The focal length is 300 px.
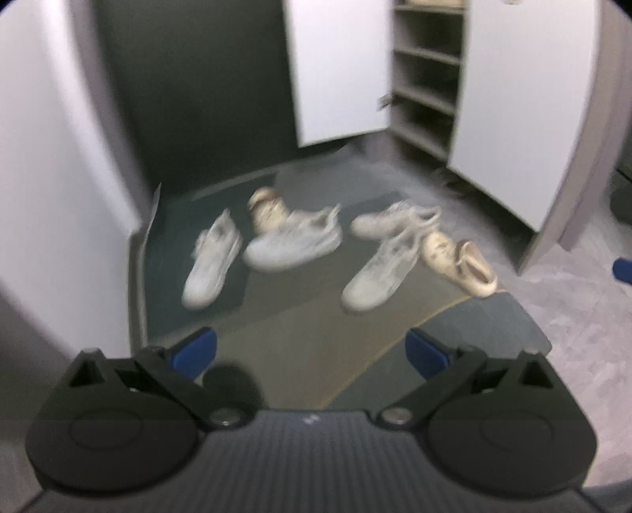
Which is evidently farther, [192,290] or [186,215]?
[186,215]

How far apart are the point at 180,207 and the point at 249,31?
2.546 feet

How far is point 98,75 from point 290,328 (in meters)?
1.073

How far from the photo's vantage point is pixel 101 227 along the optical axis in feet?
2.834

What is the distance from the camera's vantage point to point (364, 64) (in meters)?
0.958

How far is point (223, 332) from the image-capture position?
73.6 cm

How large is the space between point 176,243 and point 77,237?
1.255 ft

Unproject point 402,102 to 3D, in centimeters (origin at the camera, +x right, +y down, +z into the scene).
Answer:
(35.0, -63.8, 101.4)

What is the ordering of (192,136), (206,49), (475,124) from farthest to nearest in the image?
(192,136) > (206,49) > (475,124)

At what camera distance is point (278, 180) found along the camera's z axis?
49.66 inches

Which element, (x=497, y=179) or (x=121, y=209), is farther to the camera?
(x=121, y=209)

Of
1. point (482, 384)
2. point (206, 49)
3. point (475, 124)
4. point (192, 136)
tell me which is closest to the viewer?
point (482, 384)

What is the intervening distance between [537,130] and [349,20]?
768 millimetres

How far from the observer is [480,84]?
576mm

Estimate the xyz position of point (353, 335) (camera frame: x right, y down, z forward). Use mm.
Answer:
(96, 183, 719)

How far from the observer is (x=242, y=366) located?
0.665 m

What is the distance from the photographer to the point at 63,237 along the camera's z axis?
61.1 cm

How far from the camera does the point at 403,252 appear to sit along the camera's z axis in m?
0.832

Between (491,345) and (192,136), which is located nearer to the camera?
(491,345)

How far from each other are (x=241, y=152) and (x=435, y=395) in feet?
4.029

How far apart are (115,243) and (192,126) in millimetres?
538

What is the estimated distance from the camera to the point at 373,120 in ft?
3.788

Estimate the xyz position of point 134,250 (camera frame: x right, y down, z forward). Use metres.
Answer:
(-0.686, -0.045, 0.971)
